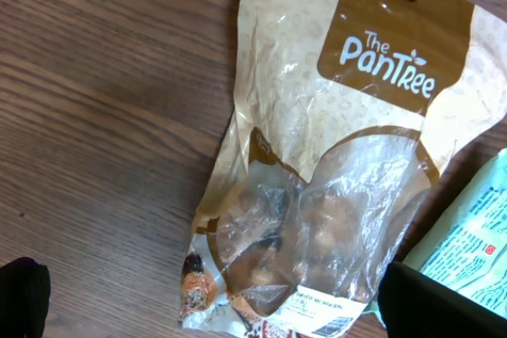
What is the remaining forward travel for the fingers to reach the teal packet at column 479, row 253? (in inches) Round it.
3 in
how much to move the arm left or right and up or down so it lines up with the Pantree snack bag at column 380, row 64
(in inches) Round it.
3 in to the right / 2 in up
What lateral offset do the fingertips have to make up to be aligned with the teal packet at column 479, row 253? (in inches) Round it.
6 in to the right
How much more must the gripper move forward for its fingers to be level with the Pantree snack bag at column 380, row 64? (in inches) Round it.
4 in
